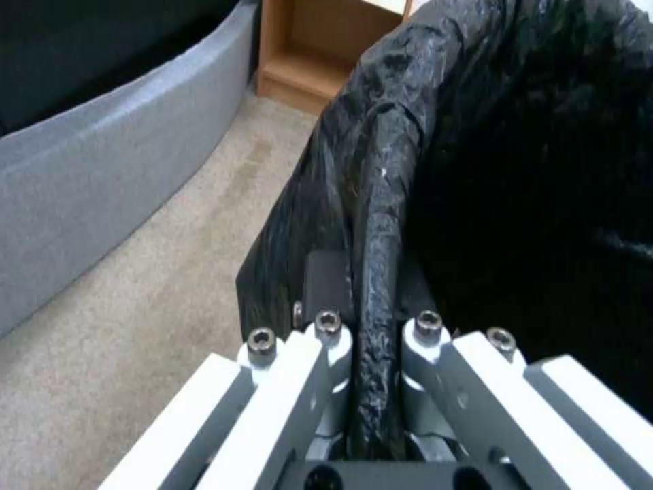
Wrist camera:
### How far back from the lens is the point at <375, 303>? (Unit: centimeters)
9.3 centimeters

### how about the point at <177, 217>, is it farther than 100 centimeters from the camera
no

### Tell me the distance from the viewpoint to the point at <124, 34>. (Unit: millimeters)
523 millimeters

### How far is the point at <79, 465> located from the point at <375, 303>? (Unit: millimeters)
455 millimeters

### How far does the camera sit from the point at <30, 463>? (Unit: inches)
14.7 inches

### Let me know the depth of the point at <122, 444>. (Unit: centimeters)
40.5 centimeters

